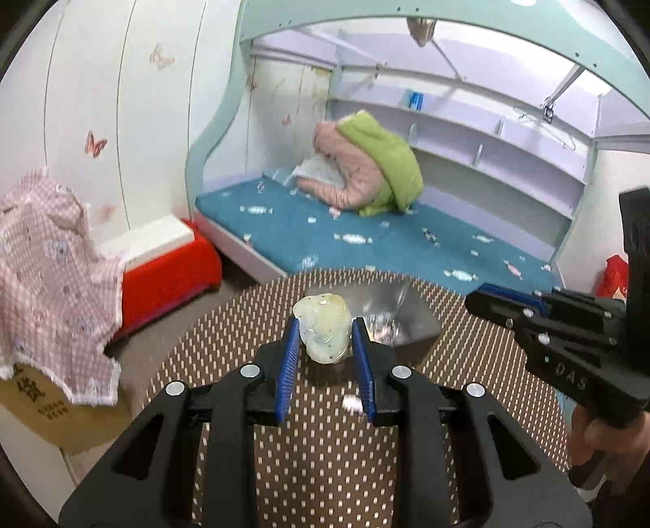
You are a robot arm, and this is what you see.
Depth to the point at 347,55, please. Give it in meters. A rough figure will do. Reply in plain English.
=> I'd estimate 1.4 meters.
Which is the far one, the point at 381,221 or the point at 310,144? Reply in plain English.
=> Farther: the point at 310,144
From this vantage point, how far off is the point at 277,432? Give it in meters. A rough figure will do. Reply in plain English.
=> Close to 0.2 meters.
